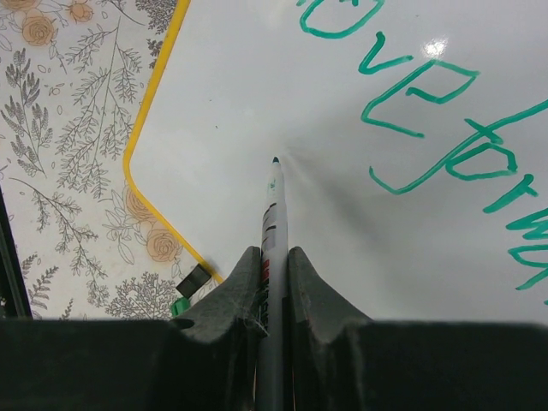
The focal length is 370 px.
Prompt: pixel 145,172 or pixel 223,58 nearer to camera
Response: pixel 223,58

Prompt: depth of pixel 17,264
Measure in inches. Roughly is fine.
Response: 12 inches

Prompt: Please tell me the depth of pixel 479,79 as seen from the camera. Measure in inches. Roughly is fine.
Response: 5 inches

Prompt: Tell me how far into the scene pixel 305,318 sits, measured from the camera. Measure in inches. Roughly is fine.
Response: 3 inches

Prompt: Work out how far pixel 321,253 is from the camera's viewpoint. Measure in inches. Roughly is fine.
Response: 8 inches

